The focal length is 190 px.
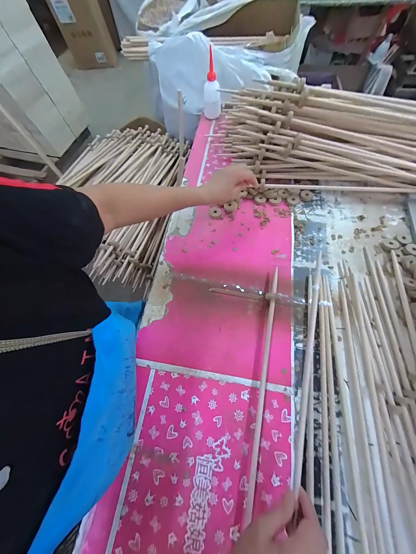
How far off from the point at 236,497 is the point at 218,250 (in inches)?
19.40

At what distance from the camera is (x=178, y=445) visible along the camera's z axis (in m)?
0.355

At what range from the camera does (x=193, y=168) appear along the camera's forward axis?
0.653 m

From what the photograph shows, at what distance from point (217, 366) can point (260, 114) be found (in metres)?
0.643

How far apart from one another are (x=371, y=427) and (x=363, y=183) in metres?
0.597

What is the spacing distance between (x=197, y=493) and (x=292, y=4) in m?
1.517

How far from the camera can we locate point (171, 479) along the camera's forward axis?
337 millimetres

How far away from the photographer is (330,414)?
364 millimetres

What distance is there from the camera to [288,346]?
41.4cm

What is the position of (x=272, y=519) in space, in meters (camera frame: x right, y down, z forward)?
(0.088, 0.334, 0.256)

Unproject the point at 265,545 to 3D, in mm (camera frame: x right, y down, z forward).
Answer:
(73, 342, 237)

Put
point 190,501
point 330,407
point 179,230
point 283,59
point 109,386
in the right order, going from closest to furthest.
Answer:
point 109,386, point 190,501, point 330,407, point 179,230, point 283,59

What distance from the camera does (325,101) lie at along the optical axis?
46.5cm

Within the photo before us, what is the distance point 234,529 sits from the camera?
307mm

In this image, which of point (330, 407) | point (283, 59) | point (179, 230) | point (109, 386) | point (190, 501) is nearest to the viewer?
point (109, 386)

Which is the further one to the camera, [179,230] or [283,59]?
[283,59]

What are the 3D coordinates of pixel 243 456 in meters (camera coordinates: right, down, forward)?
(0.066, 0.334, 0.345)

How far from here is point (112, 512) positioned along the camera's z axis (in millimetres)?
323

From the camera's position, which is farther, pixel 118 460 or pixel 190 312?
pixel 190 312

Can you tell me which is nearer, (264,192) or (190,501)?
(190,501)

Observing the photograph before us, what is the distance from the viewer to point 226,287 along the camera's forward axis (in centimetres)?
46.9

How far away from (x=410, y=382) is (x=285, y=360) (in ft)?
0.769

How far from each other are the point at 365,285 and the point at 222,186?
0.418 meters
